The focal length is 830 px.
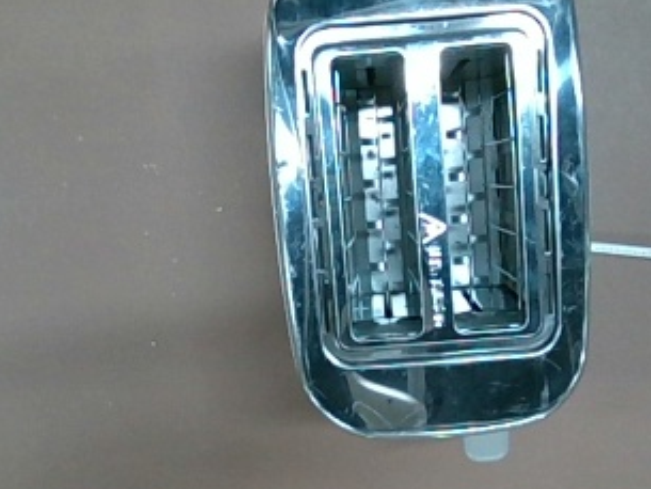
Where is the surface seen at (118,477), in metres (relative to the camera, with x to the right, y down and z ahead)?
(-0.155, 0.175, 0.615)

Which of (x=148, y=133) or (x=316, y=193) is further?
(x=148, y=133)

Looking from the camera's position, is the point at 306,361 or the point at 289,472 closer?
the point at 306,361

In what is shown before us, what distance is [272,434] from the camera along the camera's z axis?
60.5 centimetres

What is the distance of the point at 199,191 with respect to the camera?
23.36 inches

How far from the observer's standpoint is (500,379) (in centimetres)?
40.9

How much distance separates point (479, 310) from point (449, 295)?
37 millimetres

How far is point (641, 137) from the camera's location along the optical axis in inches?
22.45

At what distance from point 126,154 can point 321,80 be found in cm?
23.6

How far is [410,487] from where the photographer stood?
60.2 centimetres

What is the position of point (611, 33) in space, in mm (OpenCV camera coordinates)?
(195, -143, 566)

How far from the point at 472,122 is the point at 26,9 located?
0.33m

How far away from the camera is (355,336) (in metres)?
0.42

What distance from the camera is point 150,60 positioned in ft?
1.93

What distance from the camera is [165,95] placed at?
1.934ft

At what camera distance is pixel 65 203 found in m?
0.60

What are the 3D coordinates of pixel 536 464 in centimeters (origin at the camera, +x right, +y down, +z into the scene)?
(15.7, 16.3, 59.4)

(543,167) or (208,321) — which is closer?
(543,167)

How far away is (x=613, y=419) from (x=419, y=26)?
34.2 cm

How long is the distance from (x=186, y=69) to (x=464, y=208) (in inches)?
9.19

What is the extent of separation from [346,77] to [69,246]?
274 mm
